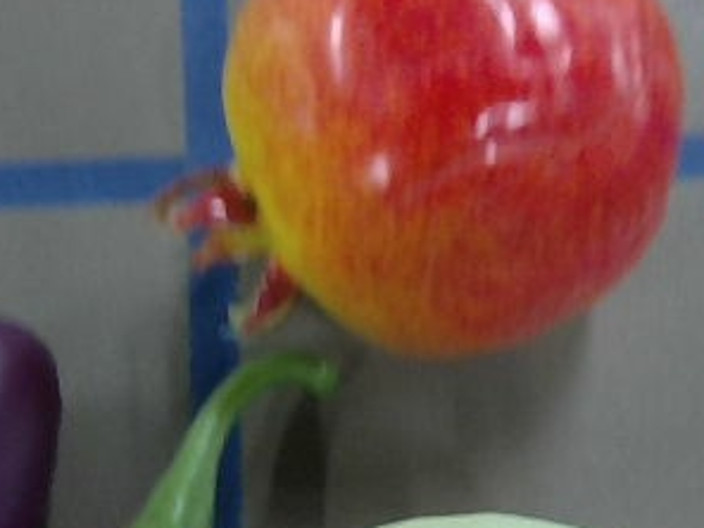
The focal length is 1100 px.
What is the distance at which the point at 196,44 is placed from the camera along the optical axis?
9.63 inches

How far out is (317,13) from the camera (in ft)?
0.554

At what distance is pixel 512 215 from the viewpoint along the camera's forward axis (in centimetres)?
16.5

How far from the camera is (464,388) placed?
0.222 metres

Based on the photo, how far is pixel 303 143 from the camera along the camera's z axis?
0.554ft

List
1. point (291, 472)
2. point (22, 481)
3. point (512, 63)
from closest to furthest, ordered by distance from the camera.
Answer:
point (512, 63) → point (22, 481) → point (291, 472)

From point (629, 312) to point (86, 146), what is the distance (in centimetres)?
11.9

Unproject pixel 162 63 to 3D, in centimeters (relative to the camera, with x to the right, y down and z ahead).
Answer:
(-4.0, -4.3, 24.3)

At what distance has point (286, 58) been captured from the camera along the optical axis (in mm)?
171

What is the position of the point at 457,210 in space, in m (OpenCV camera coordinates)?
(0.016, -0.008, 0.164)

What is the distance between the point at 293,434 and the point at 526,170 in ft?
0.273

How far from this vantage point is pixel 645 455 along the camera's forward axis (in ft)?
0.715

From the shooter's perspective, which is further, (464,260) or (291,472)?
(291,472)

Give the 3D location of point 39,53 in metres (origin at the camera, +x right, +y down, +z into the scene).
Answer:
(-0.067, -0.045, 0.244)

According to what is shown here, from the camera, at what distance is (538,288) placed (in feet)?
0.578

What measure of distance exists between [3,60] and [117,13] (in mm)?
26

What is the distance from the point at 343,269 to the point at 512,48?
0.042m

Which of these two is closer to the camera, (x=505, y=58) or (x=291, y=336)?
(x=505, y=58)

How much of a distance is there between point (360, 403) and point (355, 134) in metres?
0.074

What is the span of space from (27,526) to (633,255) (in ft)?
0.378

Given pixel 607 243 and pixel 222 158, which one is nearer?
pixel 607 243

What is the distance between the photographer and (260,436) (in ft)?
0.720

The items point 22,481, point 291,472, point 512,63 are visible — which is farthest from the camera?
point 291,472
